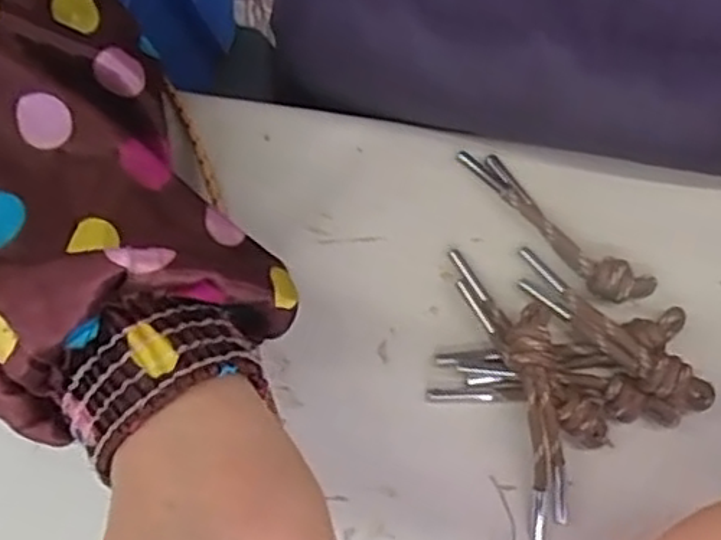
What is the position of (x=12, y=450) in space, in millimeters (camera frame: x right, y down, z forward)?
(-127, 67, 333)

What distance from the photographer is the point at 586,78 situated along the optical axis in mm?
275

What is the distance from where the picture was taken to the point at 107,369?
0.759ft

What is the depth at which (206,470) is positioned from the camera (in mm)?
215

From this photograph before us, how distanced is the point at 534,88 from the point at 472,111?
2.9cm

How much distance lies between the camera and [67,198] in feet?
0.835

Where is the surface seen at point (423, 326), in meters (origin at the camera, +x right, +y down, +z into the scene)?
(0.026, 0.021, 0.316)

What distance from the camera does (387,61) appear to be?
0.295 m

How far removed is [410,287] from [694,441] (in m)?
0.122

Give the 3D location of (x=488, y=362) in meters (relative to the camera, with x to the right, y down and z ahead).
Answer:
(0.050, 0.035, 0.306)

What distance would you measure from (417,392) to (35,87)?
0.539ft

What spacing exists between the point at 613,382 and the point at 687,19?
130 millimetres

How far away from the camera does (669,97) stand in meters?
0.271

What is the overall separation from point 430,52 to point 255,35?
10.7 centimetres

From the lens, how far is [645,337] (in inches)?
11.37

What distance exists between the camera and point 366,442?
0.311 meters

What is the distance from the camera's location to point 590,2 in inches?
9.58

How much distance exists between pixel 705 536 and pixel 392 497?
126 mm
